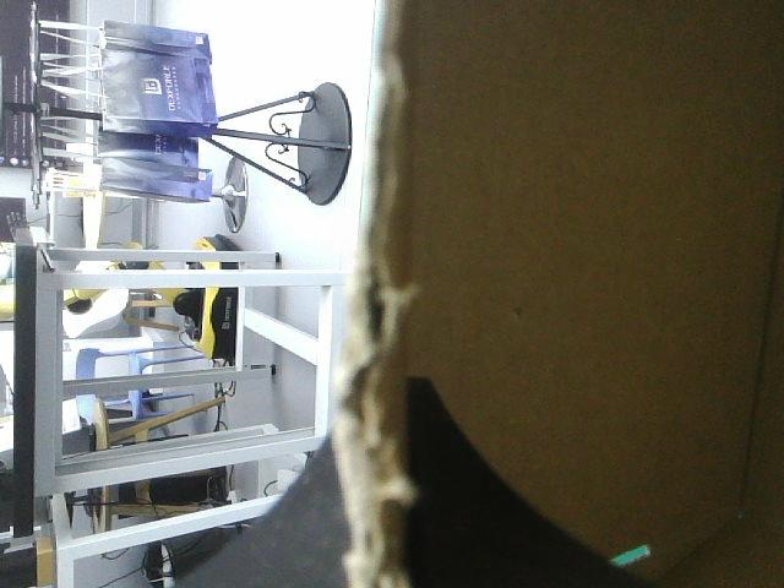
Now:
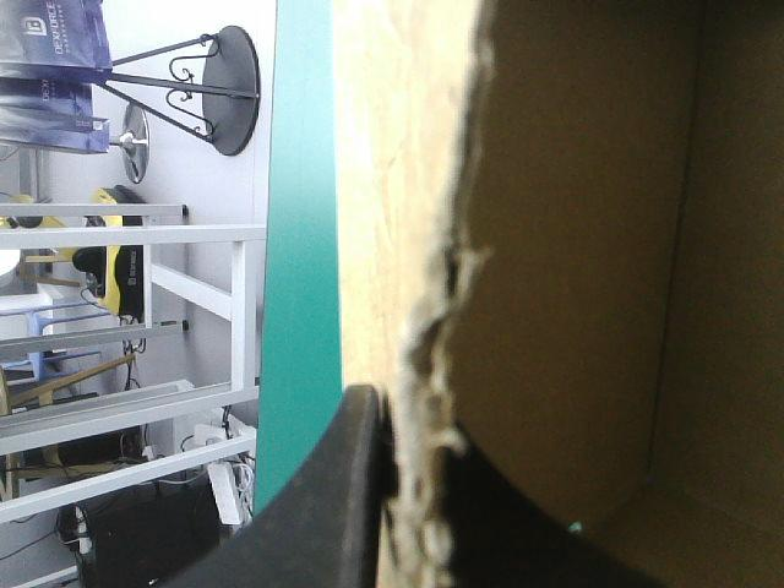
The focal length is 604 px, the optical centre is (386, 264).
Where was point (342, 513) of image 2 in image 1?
on the gripper
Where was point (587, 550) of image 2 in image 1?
on the gripper
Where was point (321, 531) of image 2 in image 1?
on the gripper
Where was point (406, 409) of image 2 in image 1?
moved
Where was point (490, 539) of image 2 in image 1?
on the gripper
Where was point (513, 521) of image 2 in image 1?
on the gripper
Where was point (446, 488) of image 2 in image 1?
on the gripper
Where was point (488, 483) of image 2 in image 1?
on the gripper
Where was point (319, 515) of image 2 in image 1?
on the gripper
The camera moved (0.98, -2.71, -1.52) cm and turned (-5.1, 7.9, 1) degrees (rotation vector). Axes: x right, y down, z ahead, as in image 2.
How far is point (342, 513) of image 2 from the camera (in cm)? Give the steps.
Same point in image 1: it moves with the camera, so can't triangulate
Depth by eye ≈ 7.3 cm
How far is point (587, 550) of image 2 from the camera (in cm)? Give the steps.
Same point in image 1: it moves with the camera, so can't triangulate
Depth by eye ≈ 6.3 cm
